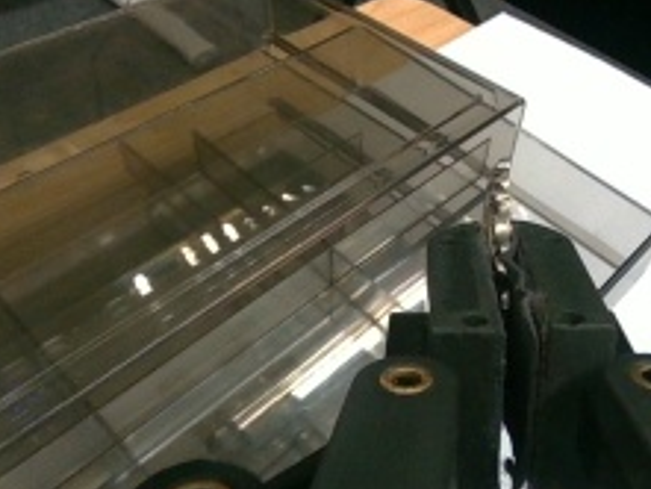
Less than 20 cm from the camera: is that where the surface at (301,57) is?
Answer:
nope
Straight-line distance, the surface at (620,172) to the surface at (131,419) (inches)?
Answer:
11 in
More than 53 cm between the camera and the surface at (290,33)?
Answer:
nope
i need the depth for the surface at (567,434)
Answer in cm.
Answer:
8 cm
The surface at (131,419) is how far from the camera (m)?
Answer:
0.16 m
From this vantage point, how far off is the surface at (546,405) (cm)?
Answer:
8 cm
